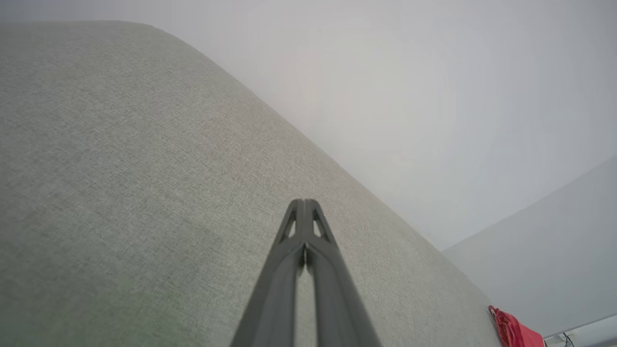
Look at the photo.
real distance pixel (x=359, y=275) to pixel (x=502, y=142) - 22.5 inches
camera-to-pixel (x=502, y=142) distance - 22.8 inches
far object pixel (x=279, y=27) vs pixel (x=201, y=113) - pixel (x=279, y=27)
